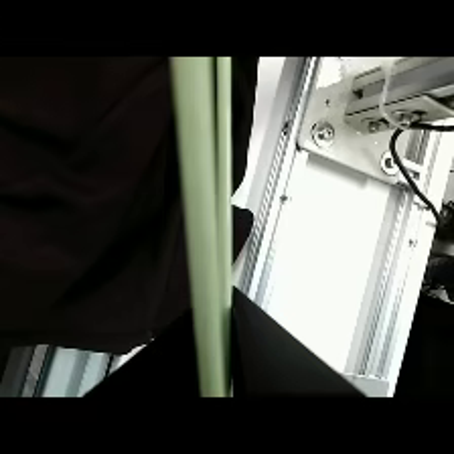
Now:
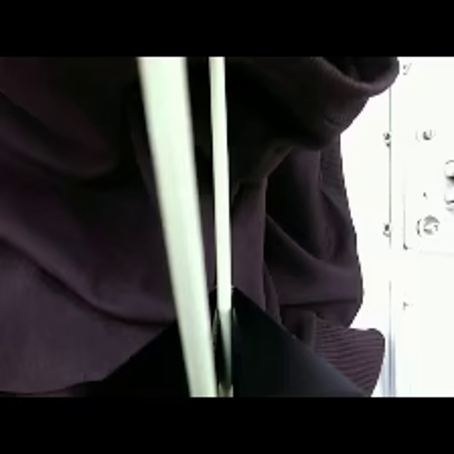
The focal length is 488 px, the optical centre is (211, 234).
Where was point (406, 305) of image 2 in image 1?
[285, 198]
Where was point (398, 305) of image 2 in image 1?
[276, 196]
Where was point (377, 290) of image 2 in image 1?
[262, 180]
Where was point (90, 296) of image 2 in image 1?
out of view
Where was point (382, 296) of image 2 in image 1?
[265, 186]
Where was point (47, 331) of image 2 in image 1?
out of view
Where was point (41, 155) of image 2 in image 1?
out of view
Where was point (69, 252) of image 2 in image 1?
out of view
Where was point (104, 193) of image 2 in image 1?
out of view
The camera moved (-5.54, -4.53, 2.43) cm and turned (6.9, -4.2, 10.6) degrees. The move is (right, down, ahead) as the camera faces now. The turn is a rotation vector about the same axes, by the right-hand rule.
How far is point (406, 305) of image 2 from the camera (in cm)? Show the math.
In image 1: (285, 198)
Lens distortion: small
Corrected for the turn = (285, 198) rotated by (-6.9, 4.2, -10.6) degrees = (319, 240)
Shift in x = 319 - 406 = -87 px
Pixels from centre = 319 - 211 = 108 px
Depth = (focal length × move right - pixels from centre × move ahead) / shift = (488 × (-5.54) - 108 × 2.43) / (-87) = (-2703.52 - 262.44) / (-87) = -2965.96 / (-87) = 34.1 cm
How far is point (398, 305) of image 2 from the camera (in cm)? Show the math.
In image 1: (276, 196)
Lens distortion: small
Corrected for the turn = (276, 196) rotated by (-6.9, 4.2, -10.6) degrees = (310, 240)
Shift in x = 310 - 398 = -88 px
Pixels from centre = 310 - 211 = 99 px
Depth = (focal length × move right - pixels from centre × move ahead) / shift = (488 × (-5.54) - 99 × 2.43) / (-88) = (-2703.52 - 240.57) / (-88) = -2944.09 / (-88) = 33.5 cm
